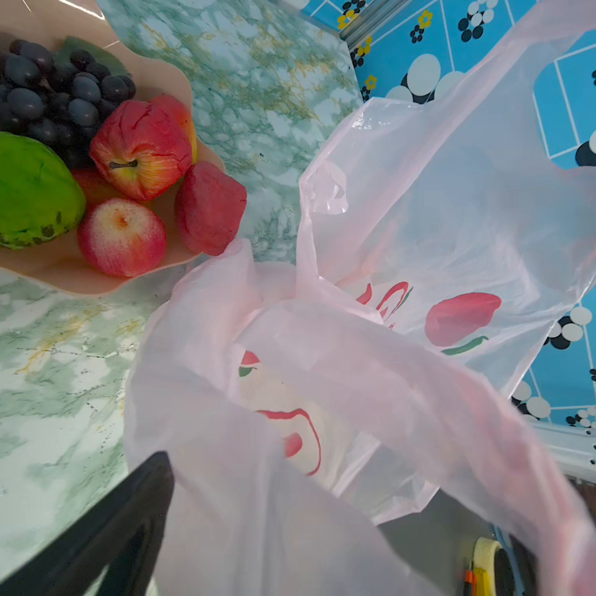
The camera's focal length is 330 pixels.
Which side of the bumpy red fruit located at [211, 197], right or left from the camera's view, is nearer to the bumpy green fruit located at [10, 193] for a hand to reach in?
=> left
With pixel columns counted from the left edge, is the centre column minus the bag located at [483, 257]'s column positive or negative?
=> negative
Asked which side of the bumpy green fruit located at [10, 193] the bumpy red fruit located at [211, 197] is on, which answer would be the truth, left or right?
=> right
